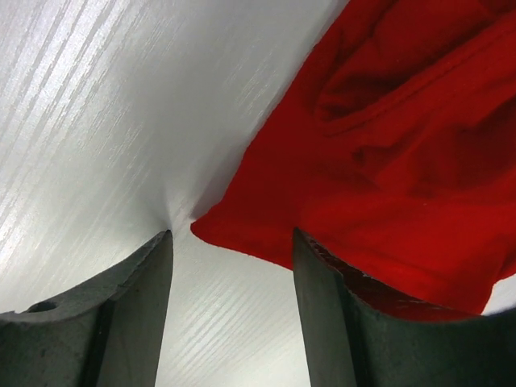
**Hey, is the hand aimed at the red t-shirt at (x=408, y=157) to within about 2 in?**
No.

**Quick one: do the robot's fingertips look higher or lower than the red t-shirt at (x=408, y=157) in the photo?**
Lower.

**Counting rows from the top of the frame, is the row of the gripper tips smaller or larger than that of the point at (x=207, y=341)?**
Smaller.

